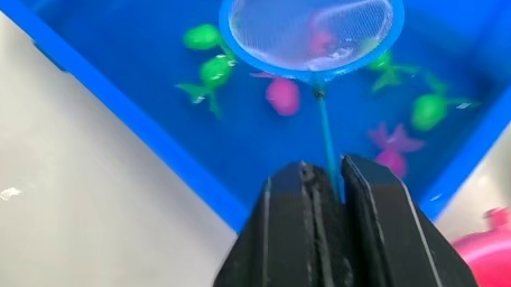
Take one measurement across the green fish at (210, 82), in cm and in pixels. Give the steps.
Actual size ≈ 3.5 cm
Opposite edges: (197, 103), (227, 56)
Size in the image = √((227 - 197)² + (103 - 56)²) = 56 px
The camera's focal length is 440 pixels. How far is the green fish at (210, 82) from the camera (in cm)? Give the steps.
Distance = focal length · actual size / size in the image = 440 · 3.5 / 56 = 27.5 cm
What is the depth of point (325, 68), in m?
0.167
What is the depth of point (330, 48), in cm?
17.3
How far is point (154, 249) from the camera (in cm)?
25.7
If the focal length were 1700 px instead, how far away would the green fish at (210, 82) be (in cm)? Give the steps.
Distance = focal length · actual size / size in the image = 1700 · 3.5 / 56 = 106.2 cm
